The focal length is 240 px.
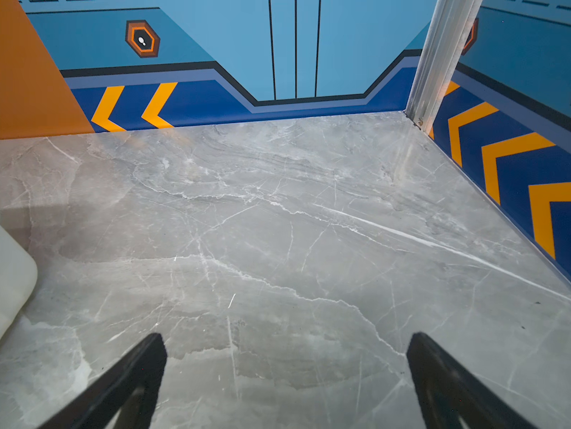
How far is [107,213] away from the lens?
0.27m

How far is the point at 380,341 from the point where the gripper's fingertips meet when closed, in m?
0.11

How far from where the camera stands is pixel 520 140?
0.943 ft

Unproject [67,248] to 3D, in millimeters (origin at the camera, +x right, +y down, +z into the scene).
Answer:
(-212, 31, 239)

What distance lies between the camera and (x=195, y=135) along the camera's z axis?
0.38 metres

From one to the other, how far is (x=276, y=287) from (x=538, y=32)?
0.39m

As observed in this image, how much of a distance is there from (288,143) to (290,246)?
0.18 metres

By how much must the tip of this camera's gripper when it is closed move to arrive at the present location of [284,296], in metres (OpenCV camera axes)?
(-0.002, 0.015, 0.105)

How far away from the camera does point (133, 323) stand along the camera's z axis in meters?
0.19

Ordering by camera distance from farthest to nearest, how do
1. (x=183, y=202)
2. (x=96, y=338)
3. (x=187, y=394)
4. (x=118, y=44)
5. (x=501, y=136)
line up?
(x=118, y=44)
(x=501, y=136)
(x=183, y=202)
(x=96, y=338)
(x=187, y=394)

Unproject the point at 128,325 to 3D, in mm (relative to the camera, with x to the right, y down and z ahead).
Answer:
(-120, 79, 189)

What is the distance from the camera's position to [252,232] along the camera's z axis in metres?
0.25

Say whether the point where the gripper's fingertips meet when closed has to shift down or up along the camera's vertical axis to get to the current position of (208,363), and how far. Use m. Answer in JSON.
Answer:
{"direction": "down", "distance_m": 0.049}

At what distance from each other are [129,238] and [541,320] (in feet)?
1.19

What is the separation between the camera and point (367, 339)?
177 mm

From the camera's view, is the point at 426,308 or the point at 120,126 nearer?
the point at 426,308

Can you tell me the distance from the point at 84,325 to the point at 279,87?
0.39 m

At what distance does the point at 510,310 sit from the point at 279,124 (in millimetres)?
349

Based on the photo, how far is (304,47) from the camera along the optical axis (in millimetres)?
375

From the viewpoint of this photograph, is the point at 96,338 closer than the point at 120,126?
Yes

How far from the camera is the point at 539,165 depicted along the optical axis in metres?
0.27

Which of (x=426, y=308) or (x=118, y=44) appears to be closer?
(x=426, y=308)

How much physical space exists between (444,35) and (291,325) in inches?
17.69

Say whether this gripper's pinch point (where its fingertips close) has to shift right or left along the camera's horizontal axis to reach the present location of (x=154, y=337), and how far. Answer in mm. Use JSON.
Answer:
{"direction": "left", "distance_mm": 50}

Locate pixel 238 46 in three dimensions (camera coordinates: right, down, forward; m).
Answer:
(-0.073, -0.243, 0.366)

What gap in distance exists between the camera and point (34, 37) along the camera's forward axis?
0.34 m

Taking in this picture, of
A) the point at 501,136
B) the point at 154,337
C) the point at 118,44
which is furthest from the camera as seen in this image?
the point at 118,44
